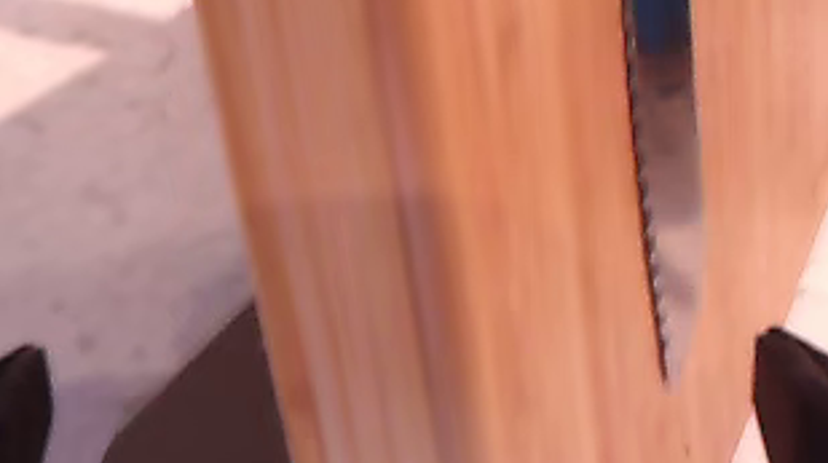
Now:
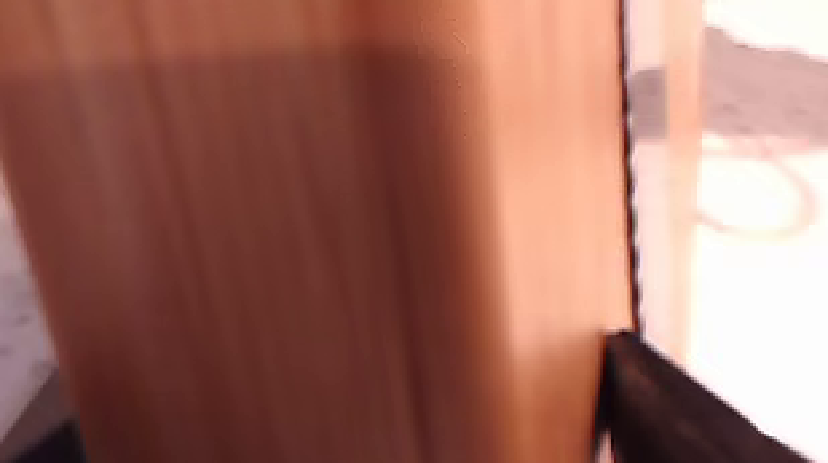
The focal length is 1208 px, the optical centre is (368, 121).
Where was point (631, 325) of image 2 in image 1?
moved
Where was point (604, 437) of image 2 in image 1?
moved
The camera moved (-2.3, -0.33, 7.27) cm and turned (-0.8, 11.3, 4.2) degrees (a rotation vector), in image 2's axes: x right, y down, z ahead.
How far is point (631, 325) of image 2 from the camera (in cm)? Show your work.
Same point in image 1: it moved, so can't triangulate
Depth by eye ≈ 13.9 cm
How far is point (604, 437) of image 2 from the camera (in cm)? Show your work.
Same point in image 1: it moved, so can't triangulate
Depth by eye ≈ 11.8 cm
